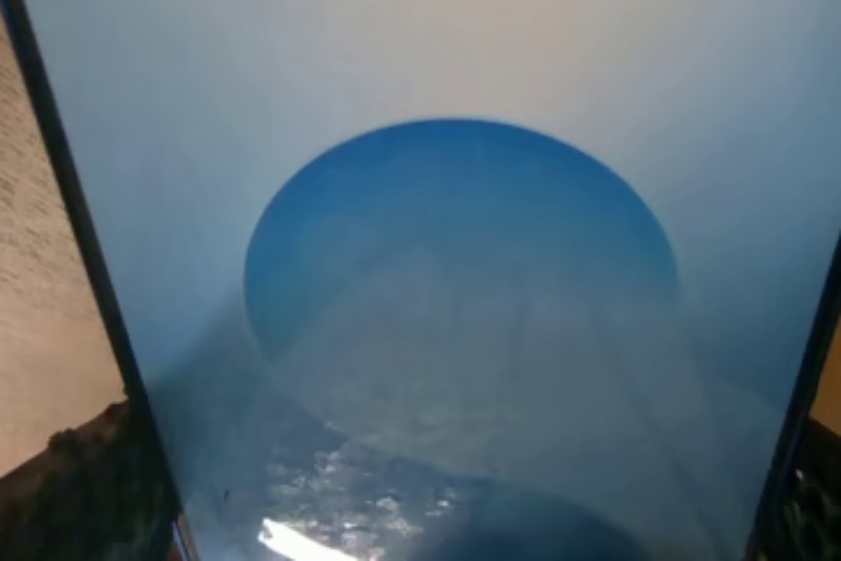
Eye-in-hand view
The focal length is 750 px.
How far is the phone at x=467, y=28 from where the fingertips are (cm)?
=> 5.8 centimeters
